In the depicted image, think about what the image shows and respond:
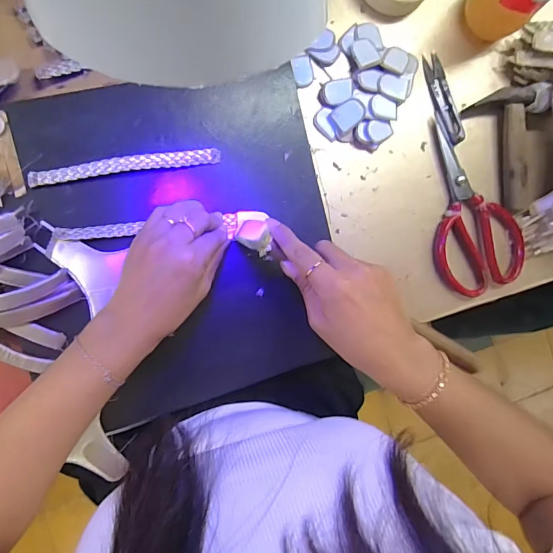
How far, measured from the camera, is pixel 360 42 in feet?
1.39

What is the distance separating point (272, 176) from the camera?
1.279 feet

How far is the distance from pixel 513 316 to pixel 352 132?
0.67m

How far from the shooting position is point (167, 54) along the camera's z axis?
110mm

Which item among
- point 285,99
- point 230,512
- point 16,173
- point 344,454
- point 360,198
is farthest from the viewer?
point 360,198

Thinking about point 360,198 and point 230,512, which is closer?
point 230,512

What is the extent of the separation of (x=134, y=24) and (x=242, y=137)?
28.6 centimetres

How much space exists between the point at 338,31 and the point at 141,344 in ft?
1.23

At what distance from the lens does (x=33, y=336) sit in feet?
1.11

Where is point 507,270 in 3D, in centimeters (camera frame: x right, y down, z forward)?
(25.7, -0.8, 47.9)

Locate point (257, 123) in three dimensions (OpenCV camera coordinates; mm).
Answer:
(-19, -148, 385)

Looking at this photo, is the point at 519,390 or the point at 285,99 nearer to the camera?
the point at 285,99

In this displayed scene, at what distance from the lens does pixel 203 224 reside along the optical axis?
12.71 inches

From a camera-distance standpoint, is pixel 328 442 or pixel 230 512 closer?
pixel 230 512

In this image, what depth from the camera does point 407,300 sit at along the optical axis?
456 mm

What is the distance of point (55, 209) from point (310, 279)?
0.23 meters

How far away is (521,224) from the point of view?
1.569ft

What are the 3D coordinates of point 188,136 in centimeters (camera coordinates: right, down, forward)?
(-8.3, -13.1, 36.6)

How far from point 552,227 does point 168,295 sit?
0.41 meters

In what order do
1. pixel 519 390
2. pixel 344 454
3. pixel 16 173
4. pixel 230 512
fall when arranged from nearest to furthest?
1. pixel 230 512
2. pixel 344 454
3. pixel 16 173
4. pixel 519 390

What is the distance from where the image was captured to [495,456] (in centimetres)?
35.0

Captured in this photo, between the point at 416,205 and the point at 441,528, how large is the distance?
322mm

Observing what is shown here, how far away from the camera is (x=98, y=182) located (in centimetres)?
34.5
